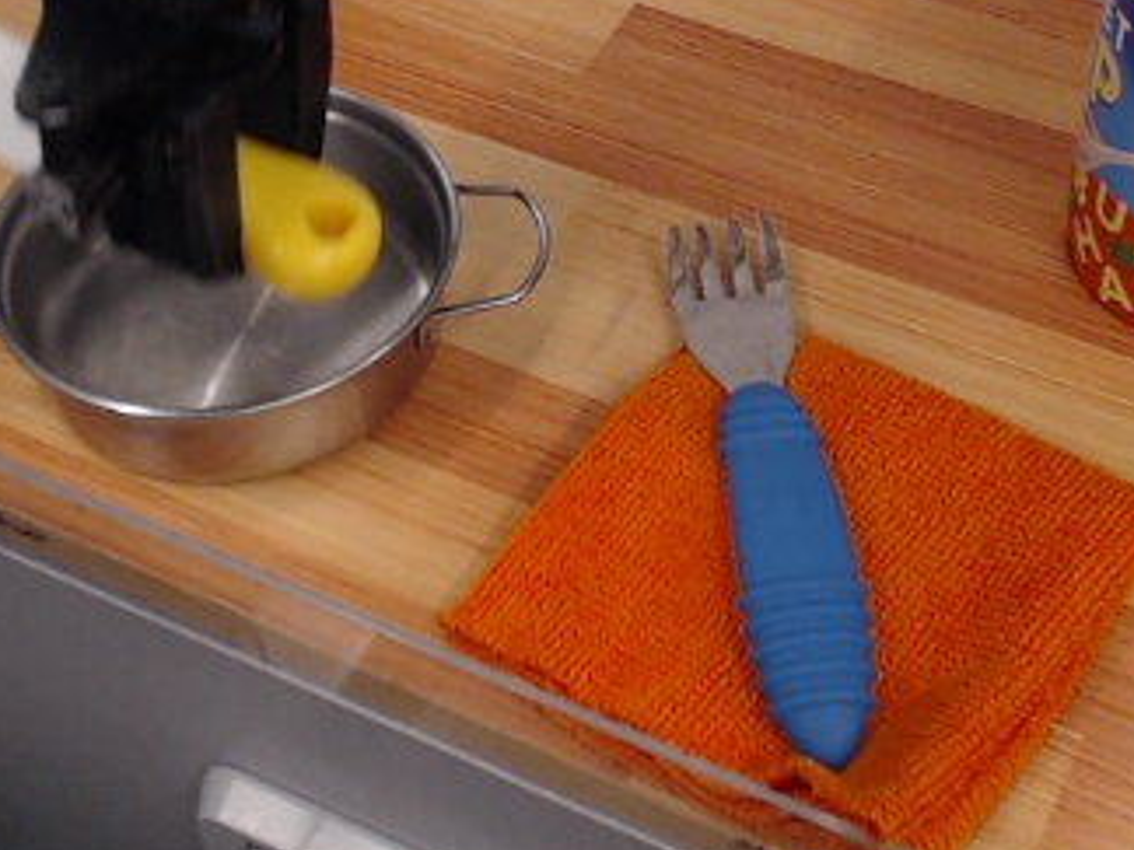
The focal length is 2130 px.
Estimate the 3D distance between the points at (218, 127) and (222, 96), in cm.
0.6
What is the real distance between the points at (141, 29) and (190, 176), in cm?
3.0
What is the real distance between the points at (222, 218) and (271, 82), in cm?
3.4
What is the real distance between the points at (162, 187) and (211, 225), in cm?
1.4
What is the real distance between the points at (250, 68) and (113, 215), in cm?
4.0
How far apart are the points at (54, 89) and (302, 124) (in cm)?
7.5
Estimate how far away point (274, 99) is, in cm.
43.3
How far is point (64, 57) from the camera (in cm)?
37.3
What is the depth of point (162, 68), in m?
0.390
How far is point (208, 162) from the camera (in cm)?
39.7
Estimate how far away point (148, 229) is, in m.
0.424
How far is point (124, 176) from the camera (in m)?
0.389
